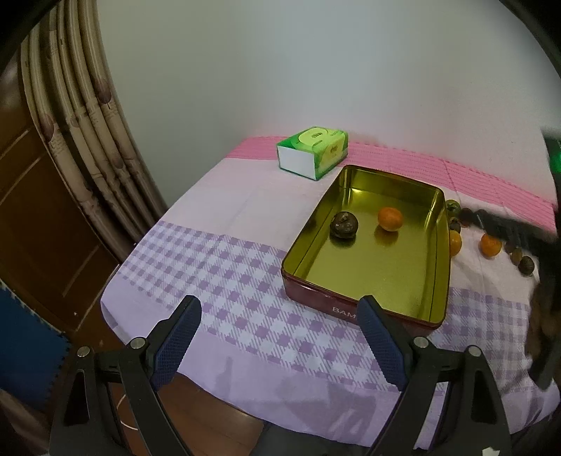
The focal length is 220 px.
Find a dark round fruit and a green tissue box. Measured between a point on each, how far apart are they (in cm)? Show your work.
Dark round fruit: pixel (344, 225), depth ≈ 27.5 cm
Green tissue box: pixel (313, 152), depth ≈ 35.8 cm
Offset across the image ≈ 13.7 cm
Depth offset = 35.8 - 27.5 = 8.3 cm
Total distance = sqrt(offset across the image^2 + depth offset^2) = sqrt(13.7^2 + 8.3^2) = 16.0 cm
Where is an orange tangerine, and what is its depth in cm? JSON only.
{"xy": [390, 218], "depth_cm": 26.6}
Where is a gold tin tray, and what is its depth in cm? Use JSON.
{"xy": [435, 246], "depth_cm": 24.4}
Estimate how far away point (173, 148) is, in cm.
77.0
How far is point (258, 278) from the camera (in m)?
0.263
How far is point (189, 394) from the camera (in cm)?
64.1
